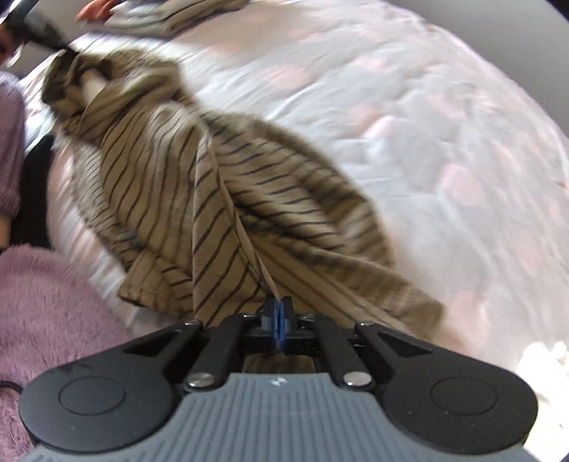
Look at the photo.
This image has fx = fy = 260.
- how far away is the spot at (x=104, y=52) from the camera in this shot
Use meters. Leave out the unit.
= 0.410
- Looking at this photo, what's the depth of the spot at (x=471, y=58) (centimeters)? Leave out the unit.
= 55.4
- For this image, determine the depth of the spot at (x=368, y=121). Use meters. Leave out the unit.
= 0.327
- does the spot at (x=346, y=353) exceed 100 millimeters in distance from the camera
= nope
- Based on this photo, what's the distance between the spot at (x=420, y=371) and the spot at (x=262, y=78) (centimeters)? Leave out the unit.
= 41.3
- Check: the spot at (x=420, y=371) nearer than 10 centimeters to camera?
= yep
